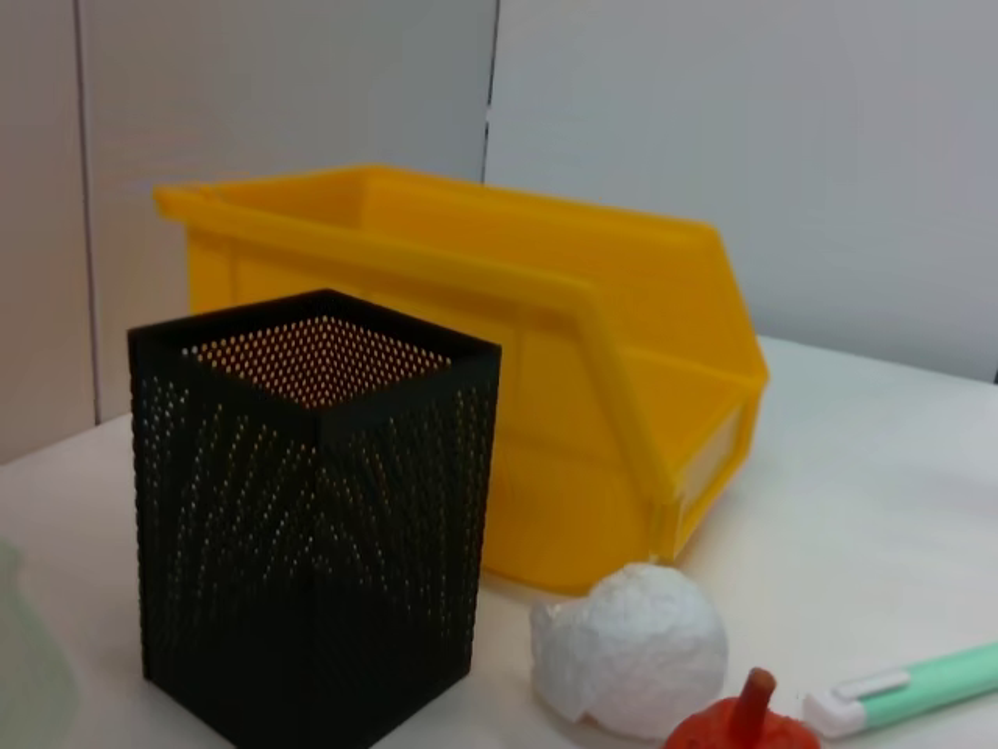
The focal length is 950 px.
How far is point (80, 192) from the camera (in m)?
0.407
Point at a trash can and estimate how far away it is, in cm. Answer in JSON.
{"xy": [515, 359], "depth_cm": 32.1}
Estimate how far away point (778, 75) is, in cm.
66.7
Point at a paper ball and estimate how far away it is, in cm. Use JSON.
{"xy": [632, 646], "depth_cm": 26.7}
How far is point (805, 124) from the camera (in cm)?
67.0
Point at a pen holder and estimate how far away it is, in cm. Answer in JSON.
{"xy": [314, 517], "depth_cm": 22.0}
